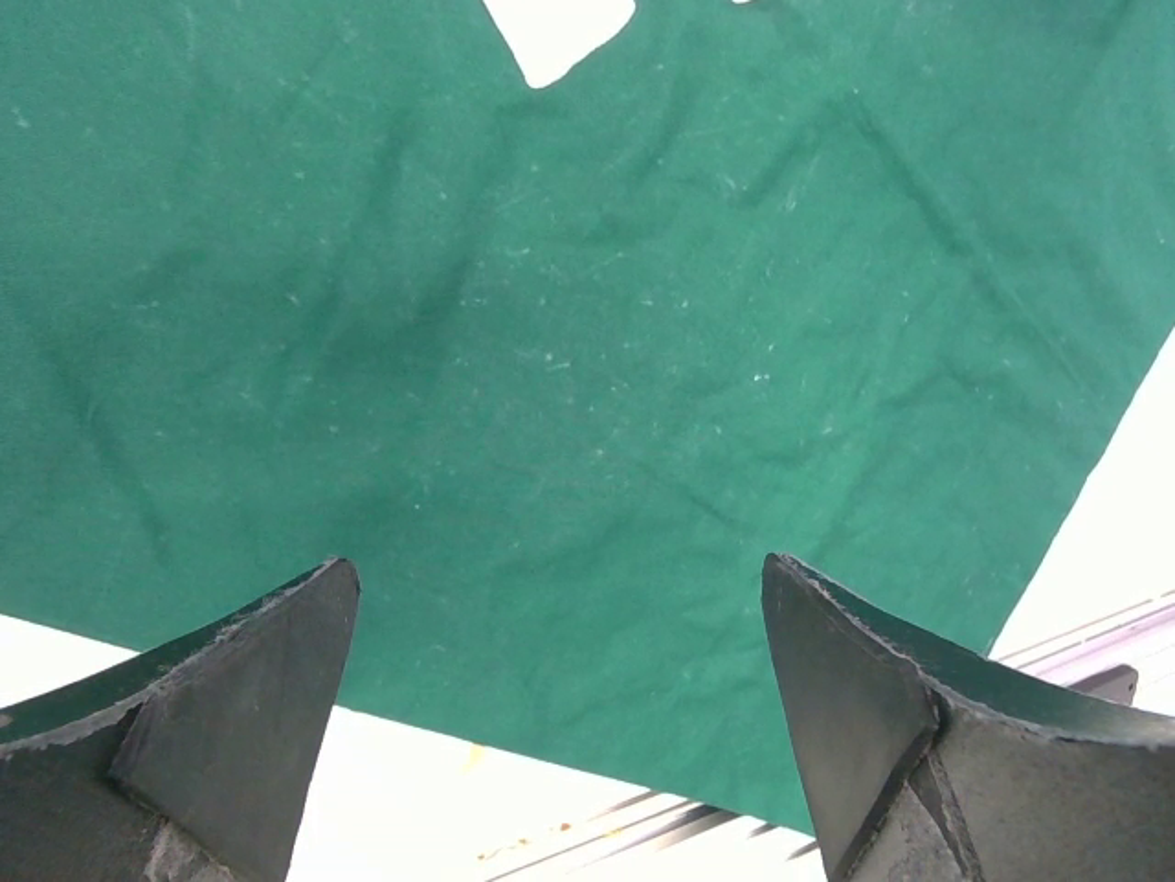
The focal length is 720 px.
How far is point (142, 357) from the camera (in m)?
0.198
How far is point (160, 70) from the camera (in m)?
0.184
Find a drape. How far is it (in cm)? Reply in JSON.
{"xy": [588, 331], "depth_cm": 26.0}
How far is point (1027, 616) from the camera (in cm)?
46.1
